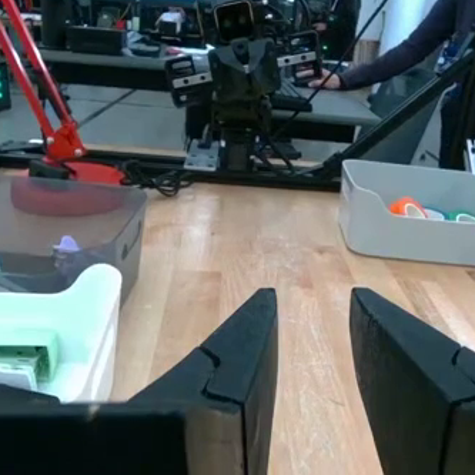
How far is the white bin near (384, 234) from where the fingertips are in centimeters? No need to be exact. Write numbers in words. forty-three centimetres
